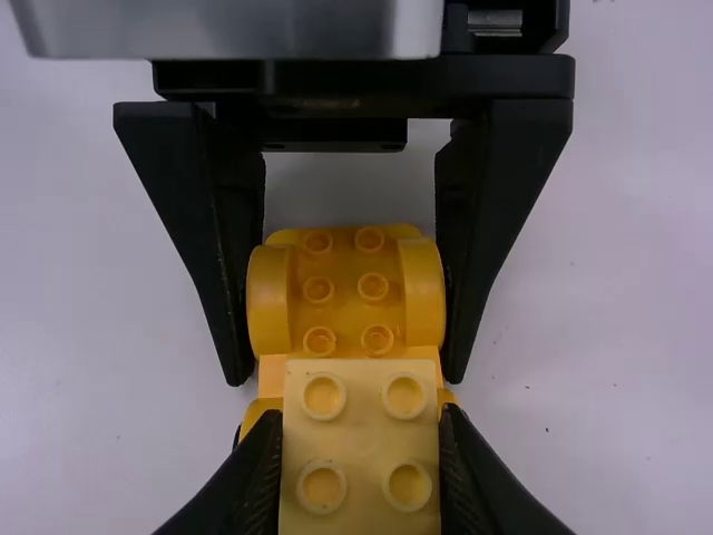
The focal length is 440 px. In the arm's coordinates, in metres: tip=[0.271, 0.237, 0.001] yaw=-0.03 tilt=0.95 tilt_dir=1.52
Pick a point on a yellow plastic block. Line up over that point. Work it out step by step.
Yellow plastic block: at (360, 418)
Spot straight below the gripper: (361, 432)
Offset right in the image ≈ 0.000 m
Offset up in the image ≈ 0.001 m
Image right, in the arm's axes = (cos(yaw), sin(yaw)) = (cos(-0.03), sin(-0.03)) = (1.000, -0.030)
Image up, in the arm's axes = (-sin(yaw), cos(yaw)) = (0.030, 1.000)
Move = offset right × image right + offset up × image up = 0.000 × (1.000, -0.030) + 0.001 × (0.030, 1.000) = (0.000, 0.001) m
Goal = tip + move = (0.271, 0.237) + (0.000, 0.001) = (0.271, 0.238) m
Distance to move = √(0.000² + 0.001²) = 0.001 m
Lined up before the move (within 0.02 m)? 0.001 < 0.02, so yes
